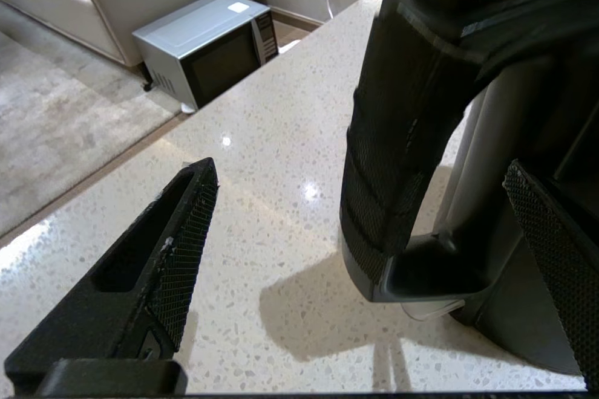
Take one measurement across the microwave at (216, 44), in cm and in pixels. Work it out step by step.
Physical size ≈ 54.6 cm
Edges: (151, 77), (271, 17)
Size in the image = sqrt((271 - 151)^2 + (77 - 17)^2) = 134 px
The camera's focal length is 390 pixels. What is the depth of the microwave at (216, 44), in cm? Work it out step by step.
Distance from the camera = focal length * physical size / size in the image = 390 * 54.6 / 134 = 158.9 cm
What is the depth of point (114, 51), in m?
1.563
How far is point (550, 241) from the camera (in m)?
0.096
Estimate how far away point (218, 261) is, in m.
0.244
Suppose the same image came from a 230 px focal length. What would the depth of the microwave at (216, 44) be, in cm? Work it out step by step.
Distance from the camera = focal length * physical size / size in the image = 230 * 54.6 / 134 = 93.7 cm
